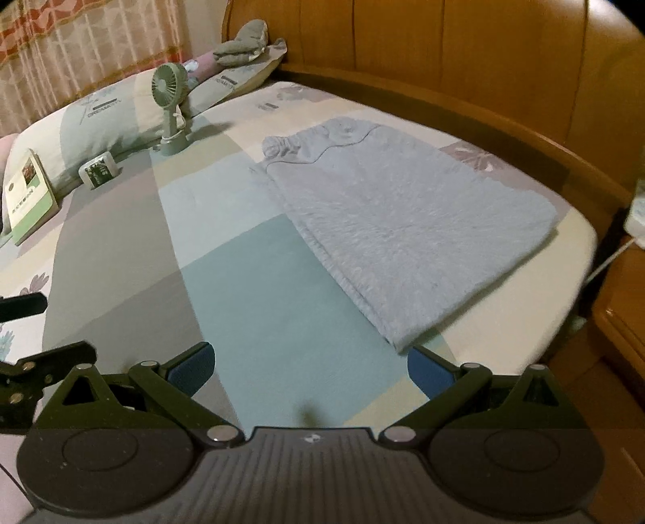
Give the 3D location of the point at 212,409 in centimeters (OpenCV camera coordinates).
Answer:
(-8.0, 10.3, 21.1)

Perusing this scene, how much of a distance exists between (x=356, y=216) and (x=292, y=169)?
11.9 cm

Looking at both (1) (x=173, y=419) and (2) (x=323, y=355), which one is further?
(2) (x=323, y=355)

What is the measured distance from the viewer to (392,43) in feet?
1.510

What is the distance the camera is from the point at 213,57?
31.21 inches

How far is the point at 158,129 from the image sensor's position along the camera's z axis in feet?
1.972

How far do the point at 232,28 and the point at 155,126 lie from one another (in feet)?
3.305

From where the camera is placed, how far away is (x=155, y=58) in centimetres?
158.9

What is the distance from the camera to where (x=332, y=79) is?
659 millimetres

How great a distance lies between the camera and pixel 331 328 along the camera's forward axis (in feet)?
0.810

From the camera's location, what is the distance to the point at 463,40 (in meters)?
0.331

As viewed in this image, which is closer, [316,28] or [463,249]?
[463,249]

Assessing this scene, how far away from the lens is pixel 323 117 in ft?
1.841

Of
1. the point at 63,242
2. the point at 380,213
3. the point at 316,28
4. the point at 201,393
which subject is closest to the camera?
the point at 201,393

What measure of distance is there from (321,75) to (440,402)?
857 millimetres

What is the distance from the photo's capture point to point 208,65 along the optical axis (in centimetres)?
80.0

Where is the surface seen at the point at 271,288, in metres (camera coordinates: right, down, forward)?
(-0.041, 0.010, 0.282)

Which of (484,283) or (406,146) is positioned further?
(406,146)

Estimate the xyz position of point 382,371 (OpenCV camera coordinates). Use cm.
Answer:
(5.1, 7.1, 21.7)

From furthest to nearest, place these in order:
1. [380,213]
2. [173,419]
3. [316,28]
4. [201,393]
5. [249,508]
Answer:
[316,28] → [380,213] → [201,393] → [173,419] → [249,508]

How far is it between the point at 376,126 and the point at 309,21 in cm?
56.7

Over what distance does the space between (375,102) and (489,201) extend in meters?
0.444

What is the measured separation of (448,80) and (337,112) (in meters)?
0.254
